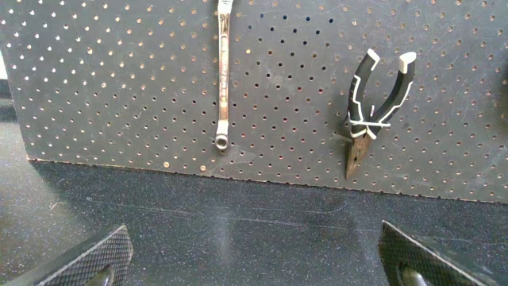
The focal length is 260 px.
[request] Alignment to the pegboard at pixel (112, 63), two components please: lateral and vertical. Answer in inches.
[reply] 7.3 in left; 0.8 in up
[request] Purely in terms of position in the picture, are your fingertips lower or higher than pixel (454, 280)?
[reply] higher
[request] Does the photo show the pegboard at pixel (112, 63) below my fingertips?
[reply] no
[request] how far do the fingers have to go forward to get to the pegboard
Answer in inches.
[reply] 9.7 in
